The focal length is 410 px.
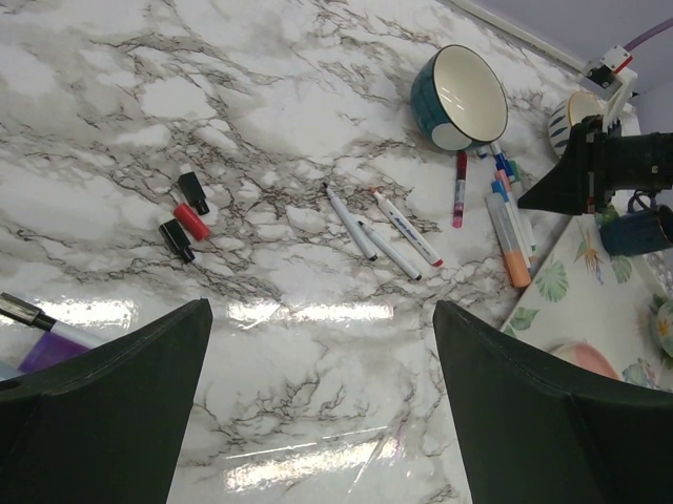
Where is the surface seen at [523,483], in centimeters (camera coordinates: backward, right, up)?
(-7.9, 3.6, -4.4)

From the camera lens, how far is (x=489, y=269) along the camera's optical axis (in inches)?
19.19

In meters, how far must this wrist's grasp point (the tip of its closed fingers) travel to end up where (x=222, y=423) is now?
0.20

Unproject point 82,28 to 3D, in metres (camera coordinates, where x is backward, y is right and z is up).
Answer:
(-0.313, -0.197, 0.176)

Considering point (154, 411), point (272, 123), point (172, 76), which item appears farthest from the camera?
point (272, 123)

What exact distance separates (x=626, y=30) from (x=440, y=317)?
798mm

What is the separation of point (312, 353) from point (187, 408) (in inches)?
9.03

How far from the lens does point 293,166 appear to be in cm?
38.2

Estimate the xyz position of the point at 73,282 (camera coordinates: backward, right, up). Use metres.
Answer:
(-0.276, -0.180, -0.018)

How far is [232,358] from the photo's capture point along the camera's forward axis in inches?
12.55

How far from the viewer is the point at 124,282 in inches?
11.50

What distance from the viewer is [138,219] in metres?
0.30

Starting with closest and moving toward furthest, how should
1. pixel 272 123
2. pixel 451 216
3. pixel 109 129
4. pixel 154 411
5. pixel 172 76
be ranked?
pixel 154 411, pixel 109 129, pixel 172 76, pixel 272 123, pixel 451 216

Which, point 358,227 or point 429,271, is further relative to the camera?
point 429,271

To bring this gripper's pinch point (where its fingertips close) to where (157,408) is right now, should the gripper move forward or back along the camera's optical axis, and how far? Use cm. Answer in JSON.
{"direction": "back", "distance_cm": 4.3}

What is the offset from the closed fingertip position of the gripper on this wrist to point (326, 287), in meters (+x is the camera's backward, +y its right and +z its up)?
(-0.224, -0.005, -0.009)

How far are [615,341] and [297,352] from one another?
1.604 feet

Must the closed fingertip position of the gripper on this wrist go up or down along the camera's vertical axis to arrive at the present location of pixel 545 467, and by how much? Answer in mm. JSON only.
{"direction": "down", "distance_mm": 17}

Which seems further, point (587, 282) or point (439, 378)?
point (587, 282)

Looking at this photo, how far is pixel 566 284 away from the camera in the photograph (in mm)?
548

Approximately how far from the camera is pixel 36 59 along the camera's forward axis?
0.29 metres

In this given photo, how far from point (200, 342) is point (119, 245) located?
0.20m

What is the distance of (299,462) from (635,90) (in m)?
0.96

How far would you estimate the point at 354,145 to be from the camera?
42.4 cm

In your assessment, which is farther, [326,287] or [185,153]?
[326,287]

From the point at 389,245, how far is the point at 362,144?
0.362ft

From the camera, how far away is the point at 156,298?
30.0 cm
